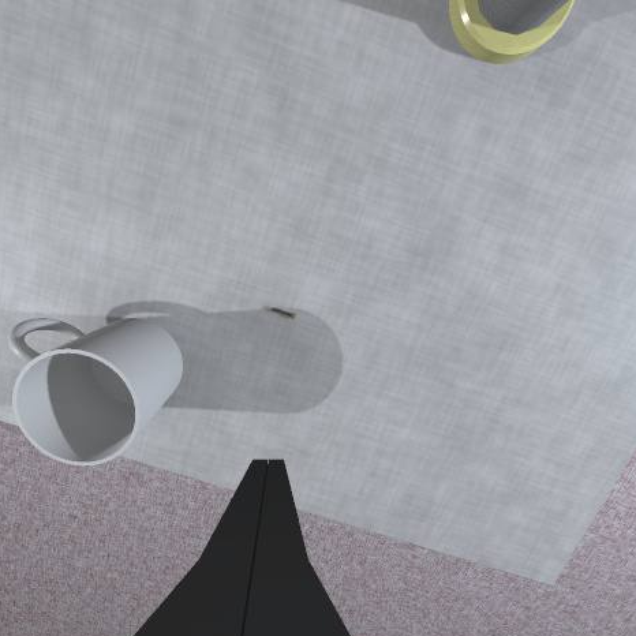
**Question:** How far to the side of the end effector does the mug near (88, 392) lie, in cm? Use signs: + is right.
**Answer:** -18.6

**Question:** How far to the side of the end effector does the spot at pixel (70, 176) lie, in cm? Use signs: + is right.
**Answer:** -19.0

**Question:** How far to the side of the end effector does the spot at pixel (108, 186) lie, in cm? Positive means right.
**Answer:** -15.7

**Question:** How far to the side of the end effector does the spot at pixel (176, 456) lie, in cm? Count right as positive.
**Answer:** -11.7

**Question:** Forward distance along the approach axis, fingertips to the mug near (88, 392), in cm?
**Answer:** 22.1

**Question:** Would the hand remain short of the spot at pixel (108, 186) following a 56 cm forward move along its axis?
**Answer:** Nope.

